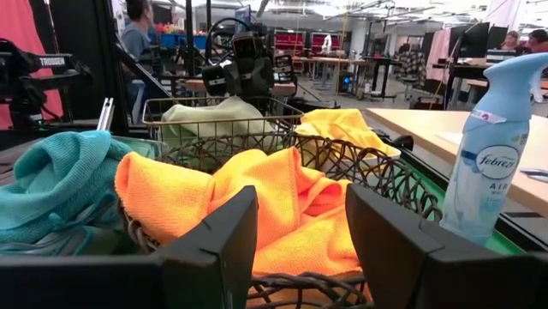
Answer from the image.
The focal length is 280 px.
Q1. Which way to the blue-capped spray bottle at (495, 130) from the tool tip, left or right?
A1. right

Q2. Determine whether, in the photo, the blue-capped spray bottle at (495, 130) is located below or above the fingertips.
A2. above

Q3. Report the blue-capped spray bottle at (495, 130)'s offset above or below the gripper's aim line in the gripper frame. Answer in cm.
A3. down by 2.7 centimeters

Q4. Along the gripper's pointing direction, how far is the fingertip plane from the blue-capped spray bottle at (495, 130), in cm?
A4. roughly 20.1 centimeters

